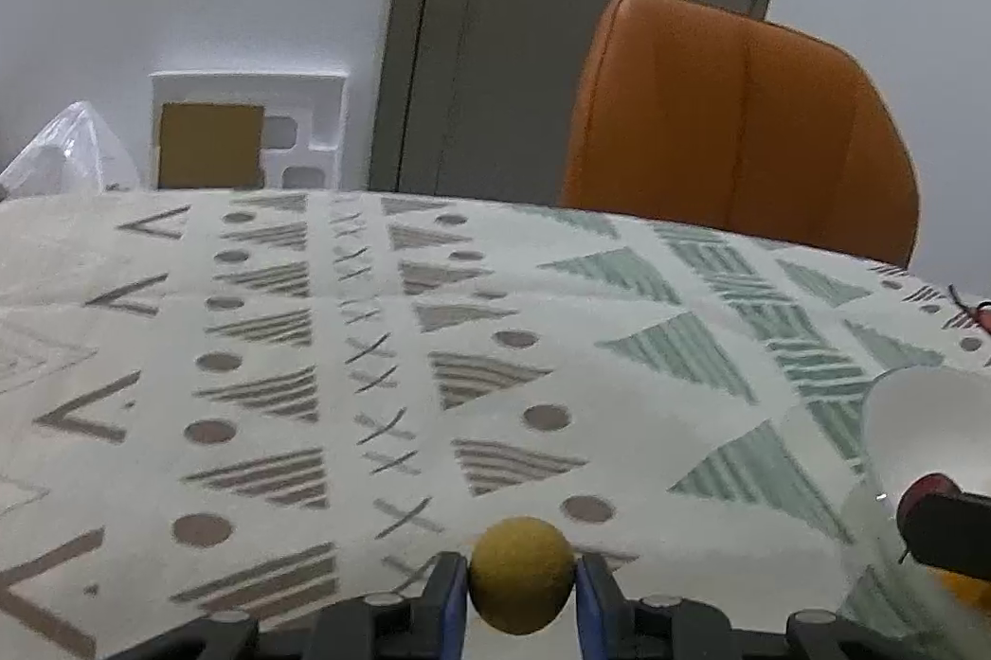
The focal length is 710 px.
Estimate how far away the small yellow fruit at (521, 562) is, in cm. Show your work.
Real span ≈ 2.5 cm
Endpoints: (514, 633), (527, 517)
Apparent span = sqrt((527 - 514)^2 + (633 - 517)^2) = 117 px
Distance = focal length * real span / apparent span = 710 * 2.5 / 117 = 15.2 cm
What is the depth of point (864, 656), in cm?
8.4
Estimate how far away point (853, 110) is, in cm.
71.9
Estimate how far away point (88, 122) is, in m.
1.185
